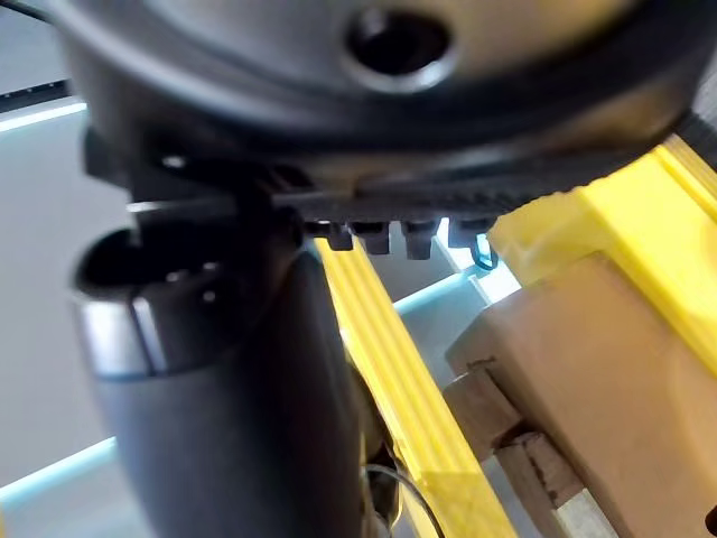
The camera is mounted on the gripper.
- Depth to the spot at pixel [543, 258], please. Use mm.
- 566 millimetres
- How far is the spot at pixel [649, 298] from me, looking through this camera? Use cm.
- 55.7 centimetres
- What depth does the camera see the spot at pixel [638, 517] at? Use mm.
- 451 millimetres
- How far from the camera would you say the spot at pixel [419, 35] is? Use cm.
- 4.3 centimetres
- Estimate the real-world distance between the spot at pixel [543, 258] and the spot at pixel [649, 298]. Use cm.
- 18.4 centimetres
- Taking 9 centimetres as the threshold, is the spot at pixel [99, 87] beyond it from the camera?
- no
